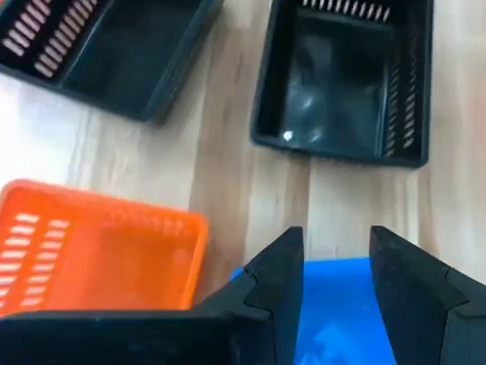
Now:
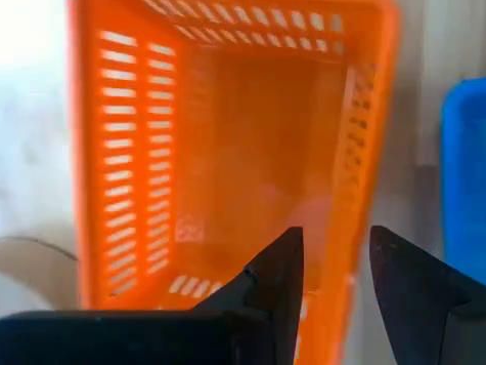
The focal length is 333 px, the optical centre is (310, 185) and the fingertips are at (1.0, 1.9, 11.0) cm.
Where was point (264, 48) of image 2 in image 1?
[135, 228]
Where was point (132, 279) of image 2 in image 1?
out of view
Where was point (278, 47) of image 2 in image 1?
[145, 229]
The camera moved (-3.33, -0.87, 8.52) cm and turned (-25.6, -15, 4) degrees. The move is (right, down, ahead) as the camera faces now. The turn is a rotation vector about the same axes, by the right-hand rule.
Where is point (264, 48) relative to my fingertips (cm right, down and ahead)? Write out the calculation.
Same point in image 1: (135, 228)
Lens distortion: small
With the camera's turn undone = (135, 228) rotated by (25.6, 15, -4) degrees = (230, 86)
Parallax in y = 86 - 48 = 38 px
Pixels from centre = 86 - 185 = -99 px
Depth = (focal length * move down - pixels from centre * move ahead) / parallax = (333 * (-0.87) - (-99) * 8.52) / 38 = (-289.71 - (-843.48)) / 38 = 553.77 / 38 = 14.6 cm
Right of the camera = (x - centre x) * depth / focal length = (264 - 310) * 14.6 / 333 = -2.0 cm
Down from the camera = (y - centre y) * depth / focal length = (48 - 185) * 14.6 / 333 = -6.0 cm
Offset = (right, down, depth) - fingertips = (-2.0, -6.0, 14.6) - (1.0, 1.9, 11.0) = (-3.0, -7.9, 3.6) cm
Between the fingers? no
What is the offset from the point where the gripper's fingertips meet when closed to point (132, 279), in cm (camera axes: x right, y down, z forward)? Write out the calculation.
Same point in image 1: out of view, so can't triangulate
Estimated depth ~ 15.7 cm
Right of the camera = (x - centre x) * depth / focal length = (132 - 310) * 15.7 / 333 = -8.4 cm
Down from the camera = (y - centre y) * depth / focal length = (279 - 185) * 15.7 / 333 = 4.4 cm
Offset = (right, down, depth) - fingertips = (-8.4, 4.4, 15.7) - (1.0, 1.9, 11.0) = (-9.4, 2.5, 4.7) cm
Between the fingers? no
